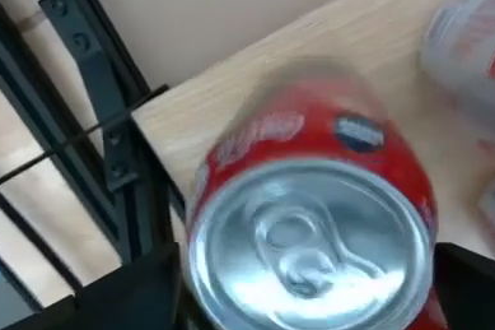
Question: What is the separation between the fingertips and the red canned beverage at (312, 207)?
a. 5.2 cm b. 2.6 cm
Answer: b. 2.6 cm

